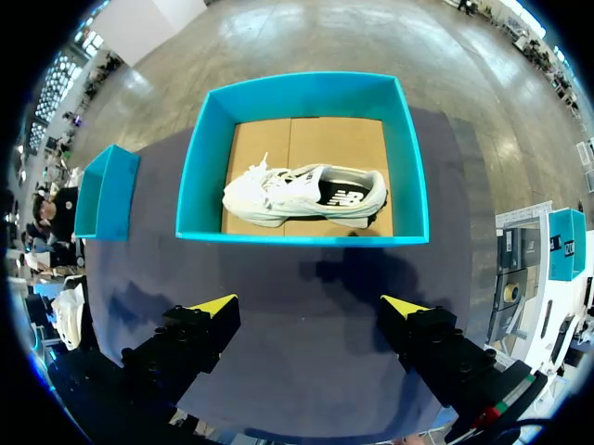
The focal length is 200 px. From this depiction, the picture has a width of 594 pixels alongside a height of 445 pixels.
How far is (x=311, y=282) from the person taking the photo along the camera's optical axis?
1.203 ft

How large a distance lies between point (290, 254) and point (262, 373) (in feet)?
0.97

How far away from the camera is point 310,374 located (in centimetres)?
34.4

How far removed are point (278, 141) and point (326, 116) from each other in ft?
0.40

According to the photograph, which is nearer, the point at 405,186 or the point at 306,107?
the point at 405,186

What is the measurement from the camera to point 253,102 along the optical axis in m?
0.34

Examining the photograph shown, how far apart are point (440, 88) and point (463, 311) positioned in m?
1.95

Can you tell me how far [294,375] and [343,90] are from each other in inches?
23.82

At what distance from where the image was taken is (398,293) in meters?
0.35

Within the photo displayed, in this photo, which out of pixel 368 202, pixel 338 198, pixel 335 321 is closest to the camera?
pixel 368 202

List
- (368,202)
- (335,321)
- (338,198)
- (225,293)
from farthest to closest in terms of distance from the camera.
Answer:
(225,293), (335,321), (338,198), (368,202)

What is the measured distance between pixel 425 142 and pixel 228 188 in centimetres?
44.5

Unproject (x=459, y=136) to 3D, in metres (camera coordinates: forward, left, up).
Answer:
(0.366, -0.401, 0.245)

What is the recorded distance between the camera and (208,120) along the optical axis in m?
0.30

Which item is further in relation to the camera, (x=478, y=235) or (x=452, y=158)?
(x=452, y=158)

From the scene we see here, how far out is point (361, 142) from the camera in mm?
382

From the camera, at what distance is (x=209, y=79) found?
1.46 meters

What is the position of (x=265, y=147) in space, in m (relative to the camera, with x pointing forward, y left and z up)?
(0.402, 0.098, 0.179)

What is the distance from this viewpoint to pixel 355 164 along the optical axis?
0.38 m

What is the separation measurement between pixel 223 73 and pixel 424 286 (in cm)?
238.9

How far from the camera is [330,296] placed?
36.0 centimetres

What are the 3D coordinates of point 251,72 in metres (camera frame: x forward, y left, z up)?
(1.391, 0.564, 1.510)

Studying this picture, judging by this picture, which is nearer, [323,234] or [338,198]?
[338,198]
